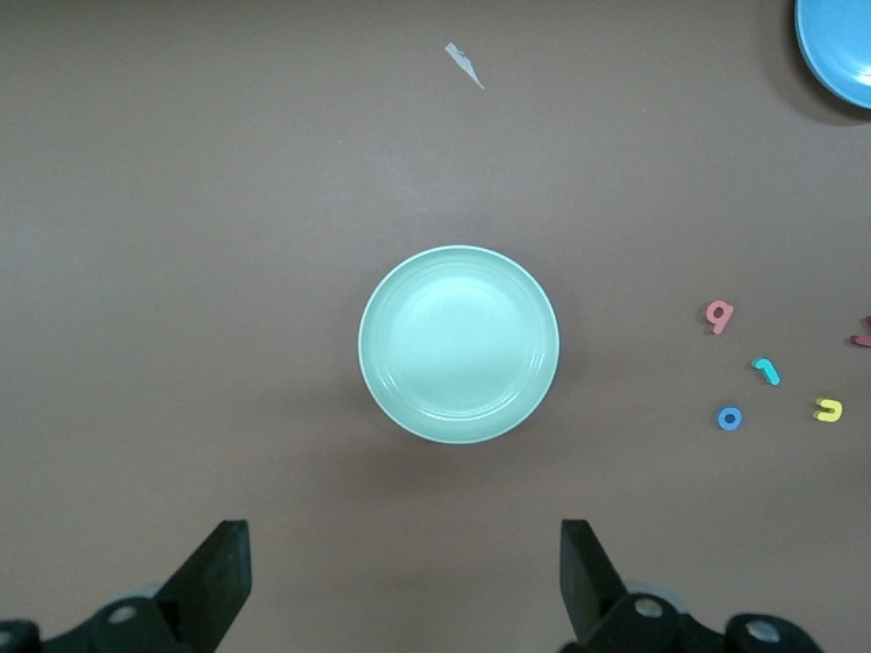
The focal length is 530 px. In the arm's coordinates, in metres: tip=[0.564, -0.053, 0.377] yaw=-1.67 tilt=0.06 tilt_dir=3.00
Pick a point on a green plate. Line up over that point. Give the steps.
Green plate: at (457, 346)
Going straight down, the gripper lands at: (430, 339)
Offset right in the image ≈ 0.027 m
Offset up in the image ≈ -0.007 m
Image right, in the arm's axes = (cos(yaw), sin(yaw)) = (cos(-1.67), sin(-1.67)) = (-0.099, -0.995)
Image up, in the arm's axes = (-sin(yaw), cos(yaw)) = (0.995, -0.099)
Move = offset right × image right + offset up × image up = 0.027 × (-0.099, -0.995) + (-0.007) × (0.995, -0.099) = (-0.010, -0.026) m
Target = tip + move = (0.564, -0.053) + (-0.010, -0.026) = (0.554, -0.079) m
Distance to move = √((-0.010)² + (-0.026)²) = 0.028 m
Lined up before moving (within 0.02 m)? 0.028 ≥ 0.02, so no
